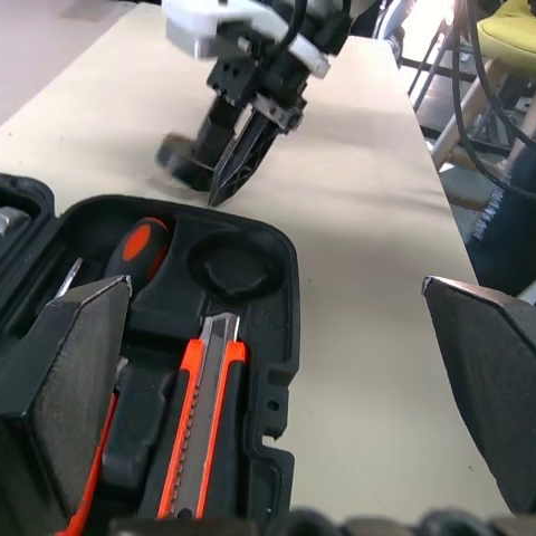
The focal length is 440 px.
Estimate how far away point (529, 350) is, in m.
0.068
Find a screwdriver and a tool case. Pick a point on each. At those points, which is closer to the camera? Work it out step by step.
Screwdriver: at (137, 256), depth ≈ 24.5 cm
Tool case: at (31, 407), depth ≈ 5.9 cm
Compare the depths: 5.9 < 24.5
Answer: tool case
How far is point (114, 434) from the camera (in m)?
0.169
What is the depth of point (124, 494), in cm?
16.4
